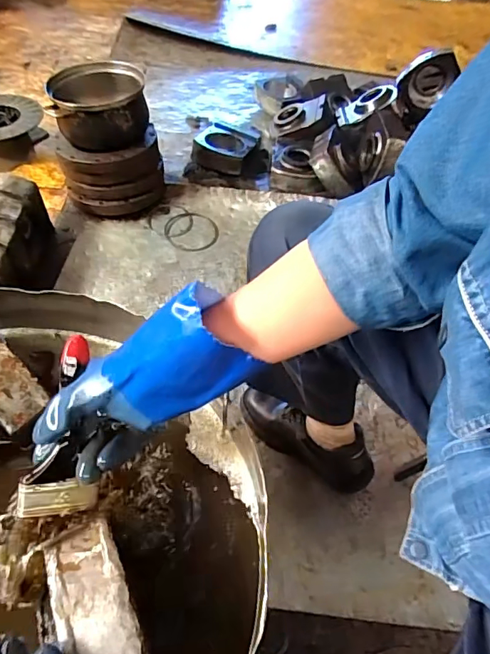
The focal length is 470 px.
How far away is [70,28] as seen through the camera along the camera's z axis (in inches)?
76.08

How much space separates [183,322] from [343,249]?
0.464 feet

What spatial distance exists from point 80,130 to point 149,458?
0.87 meters

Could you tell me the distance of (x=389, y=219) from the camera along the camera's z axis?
352 mm

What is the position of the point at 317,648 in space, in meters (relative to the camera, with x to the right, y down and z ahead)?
(0.110, 0.489, 0.723)

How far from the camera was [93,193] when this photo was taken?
3.887ft

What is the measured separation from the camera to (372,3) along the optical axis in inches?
88.15

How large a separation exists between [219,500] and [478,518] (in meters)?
0.31

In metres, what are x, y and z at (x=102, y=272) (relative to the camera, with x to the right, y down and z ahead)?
(-0.340, -0.130, 1.130)

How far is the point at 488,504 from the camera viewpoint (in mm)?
291

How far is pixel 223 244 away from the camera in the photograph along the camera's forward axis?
1243mm

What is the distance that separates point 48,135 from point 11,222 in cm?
60.2

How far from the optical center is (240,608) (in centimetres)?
48.6

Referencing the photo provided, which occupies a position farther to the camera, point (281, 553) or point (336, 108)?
point (336, 108)

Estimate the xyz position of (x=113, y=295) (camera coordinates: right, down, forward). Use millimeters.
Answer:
(-305, -74, 1096)

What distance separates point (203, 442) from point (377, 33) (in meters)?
2.21

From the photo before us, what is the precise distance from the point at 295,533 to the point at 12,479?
0.48 m

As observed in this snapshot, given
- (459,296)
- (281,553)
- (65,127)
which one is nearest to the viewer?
(459,296)

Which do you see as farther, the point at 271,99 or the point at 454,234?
the point at 271,99

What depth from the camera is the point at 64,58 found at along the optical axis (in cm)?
180.7

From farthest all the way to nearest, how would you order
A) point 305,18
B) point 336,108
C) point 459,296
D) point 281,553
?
point 305,18 > point 336,108 > point 281,553 > point 459,296

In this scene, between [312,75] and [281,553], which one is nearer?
[281,553]

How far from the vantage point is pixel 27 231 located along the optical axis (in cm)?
108.4
